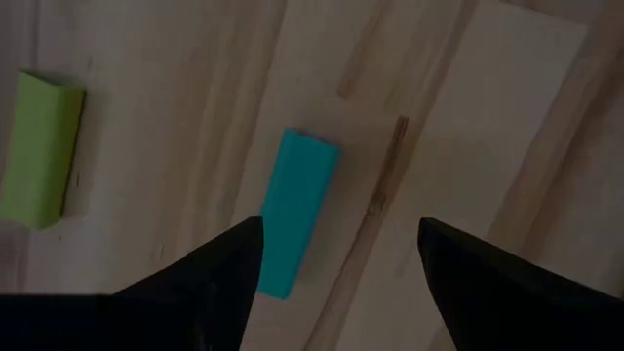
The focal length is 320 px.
Input: For this image, determine the depth of the cyan block seen at (296, 208). [centimeters]
Output: around 13.3 cm
Input: Of the surface at (201, 240) and the surface at (231, 24), is the latter farther from the camera? (Y/N)
Output: N
Input: Can you tell me which is farther away, the surface at (89, 258) or the yellow-green block seen at (39, 148)?
Output: the surface at (89, 258)
Input: How far does the camera sit from the surface at (199, 81) in centimeters?
Output: around 14.1 cm
Input: From this vantage point, how far off is the surface at (20, 234) in centimeters?
Output: around 17.5 cm
Input: What's the distance between the cyan block seen at (296, 208) and the yellow-green block seen at (39, 148) in centimeters?
Output: around 12.5 cm
Input: distance from camera to the surface at (212, 127) in centimeters?
Output: around 14.5 cm
Input: The surface at (321, 32) is less than 20 cm from camera, true? (Y/N)
Output: Y
